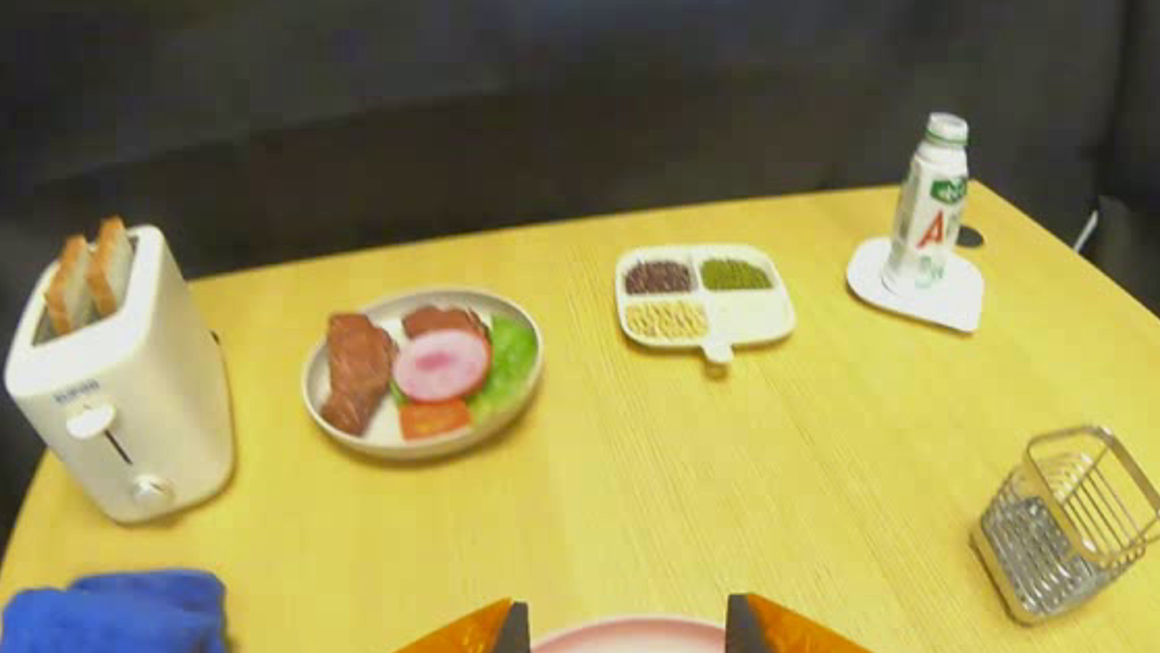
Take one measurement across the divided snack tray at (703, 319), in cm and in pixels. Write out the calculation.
Actual span ~ 15.8 cm
Edge pixels: (617, 308), (789, 301)
Span in the image = sqrt((789 - 617)**2 + (308 - 301)**2) = 172 px
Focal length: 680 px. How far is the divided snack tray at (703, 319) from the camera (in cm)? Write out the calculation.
Depth = focal length * actual span / span in the image = 680 * 15.8 / 172 = 62.5 cm
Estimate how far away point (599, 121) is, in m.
0.686
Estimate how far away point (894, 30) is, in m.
0.698
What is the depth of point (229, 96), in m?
0.544
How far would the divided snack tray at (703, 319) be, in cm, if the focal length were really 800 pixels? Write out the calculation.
Depth = focal length * actual span / span in the image = 800 * 15.8 / 172 = 73.5 cm
